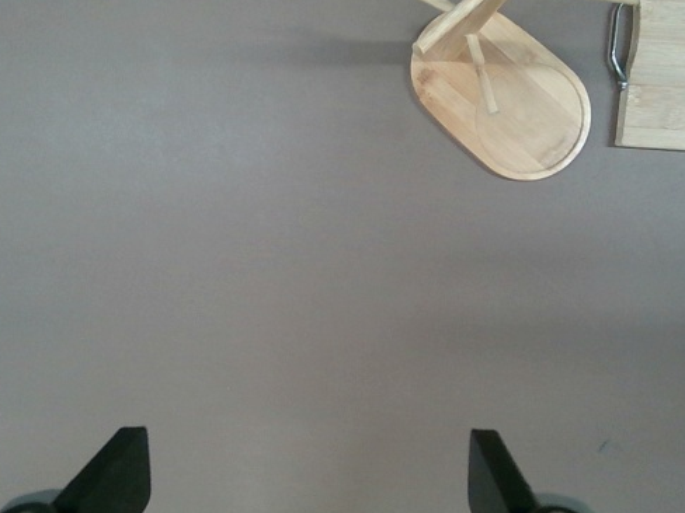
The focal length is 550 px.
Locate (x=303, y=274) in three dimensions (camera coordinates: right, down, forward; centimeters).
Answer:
(-4.5, 2.0, 63.4)

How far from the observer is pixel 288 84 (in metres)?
0.606

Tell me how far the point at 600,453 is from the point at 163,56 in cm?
69.4

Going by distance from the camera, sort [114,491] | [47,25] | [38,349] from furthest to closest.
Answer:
[38,349], [47,25], [114,491]

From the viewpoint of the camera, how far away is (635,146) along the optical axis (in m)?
0.596

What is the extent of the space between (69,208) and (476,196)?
0.469 metres

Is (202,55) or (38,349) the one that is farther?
(38,349)

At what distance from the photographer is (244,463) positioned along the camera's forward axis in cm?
66.6

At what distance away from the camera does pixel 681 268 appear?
62.7cm

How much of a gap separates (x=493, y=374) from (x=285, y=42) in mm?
452

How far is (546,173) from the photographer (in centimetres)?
60.8

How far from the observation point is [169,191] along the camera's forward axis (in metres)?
0.623

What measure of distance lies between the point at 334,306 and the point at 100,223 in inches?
11.37

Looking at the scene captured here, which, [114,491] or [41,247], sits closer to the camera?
[114,491]

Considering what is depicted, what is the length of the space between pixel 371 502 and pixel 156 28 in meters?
0.612

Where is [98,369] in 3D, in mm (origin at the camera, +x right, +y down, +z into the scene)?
(-293, 136, 653)

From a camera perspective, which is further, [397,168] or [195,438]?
[195,438]

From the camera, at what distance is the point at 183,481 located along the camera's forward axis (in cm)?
67.0

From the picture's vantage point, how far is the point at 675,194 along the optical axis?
61.6 cm

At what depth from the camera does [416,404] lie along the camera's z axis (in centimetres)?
65.3

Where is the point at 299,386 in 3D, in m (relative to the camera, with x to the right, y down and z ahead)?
(-0.051, 0.156, 0.652)

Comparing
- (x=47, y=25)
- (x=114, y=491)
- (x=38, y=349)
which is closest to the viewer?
(x=114, y=491)

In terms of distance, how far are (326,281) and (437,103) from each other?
0.235 meters
